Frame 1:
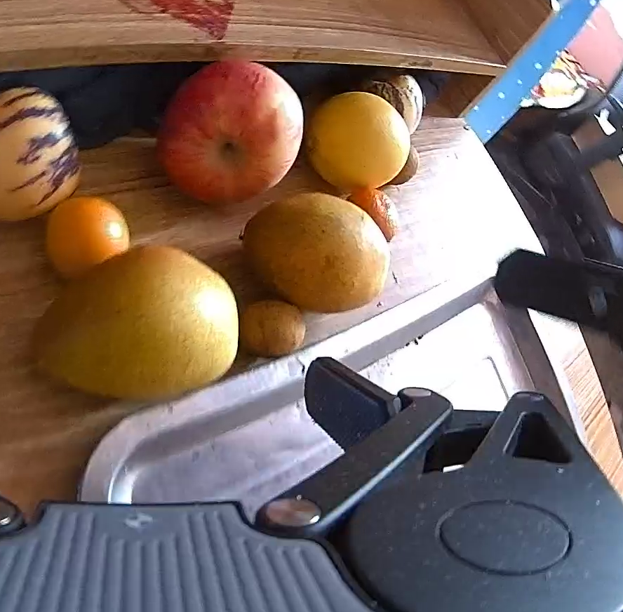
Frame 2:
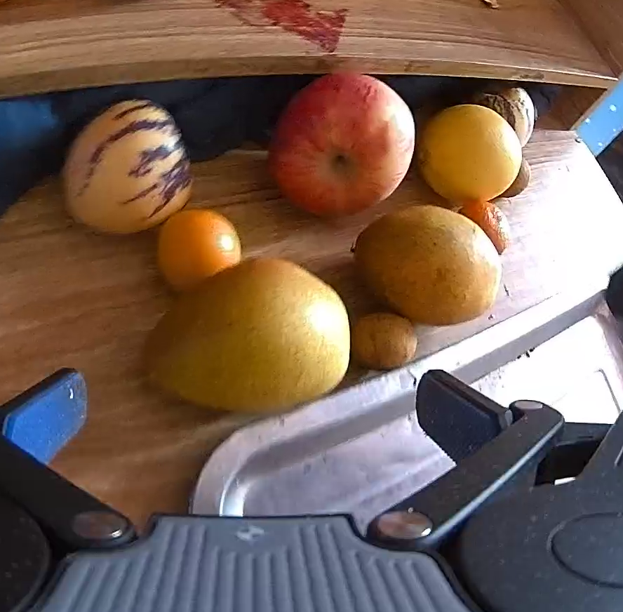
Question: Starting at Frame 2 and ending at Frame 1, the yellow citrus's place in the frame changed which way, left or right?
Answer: Left

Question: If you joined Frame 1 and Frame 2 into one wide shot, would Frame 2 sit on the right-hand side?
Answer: No

